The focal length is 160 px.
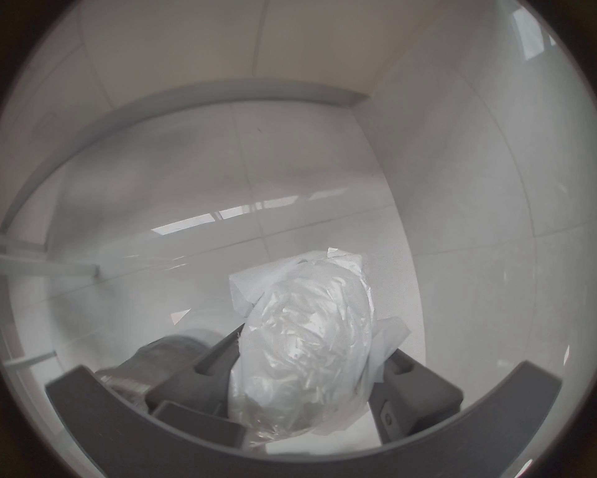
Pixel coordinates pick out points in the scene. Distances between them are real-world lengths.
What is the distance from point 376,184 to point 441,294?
440 mm

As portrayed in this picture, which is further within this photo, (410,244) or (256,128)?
(410,244)

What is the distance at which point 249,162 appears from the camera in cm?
38.0

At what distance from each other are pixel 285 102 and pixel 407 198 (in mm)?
532

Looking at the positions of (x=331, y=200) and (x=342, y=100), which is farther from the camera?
(x=342, y=100)

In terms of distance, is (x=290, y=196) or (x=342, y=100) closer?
(x=290, y=196)

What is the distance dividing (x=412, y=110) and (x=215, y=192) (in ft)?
1.995

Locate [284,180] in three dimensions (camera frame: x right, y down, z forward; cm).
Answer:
(-3.6, -15.3, 40.1)

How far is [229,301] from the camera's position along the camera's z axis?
12.59 inches

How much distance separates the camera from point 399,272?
47.6cm

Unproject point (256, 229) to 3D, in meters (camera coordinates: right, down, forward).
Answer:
(-0.096, -0.022, 0.361)

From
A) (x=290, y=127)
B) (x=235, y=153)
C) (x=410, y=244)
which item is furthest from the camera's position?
(x=410, y=244)

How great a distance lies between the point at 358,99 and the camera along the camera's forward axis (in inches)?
19.42

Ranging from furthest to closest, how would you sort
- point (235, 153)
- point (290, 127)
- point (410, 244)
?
point (410, 244) → point (290, 127) → point (235, 153)

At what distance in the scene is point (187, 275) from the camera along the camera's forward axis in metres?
0.299

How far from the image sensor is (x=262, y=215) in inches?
14.58

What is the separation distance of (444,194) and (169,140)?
0.783 m

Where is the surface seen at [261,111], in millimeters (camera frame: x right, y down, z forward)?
(-115, -399, 417)

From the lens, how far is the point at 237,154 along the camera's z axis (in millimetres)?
372

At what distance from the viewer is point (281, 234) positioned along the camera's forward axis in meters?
0.377

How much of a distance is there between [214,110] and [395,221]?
2.258ft

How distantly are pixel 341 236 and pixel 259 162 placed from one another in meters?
0.291

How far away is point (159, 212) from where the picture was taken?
0.295m
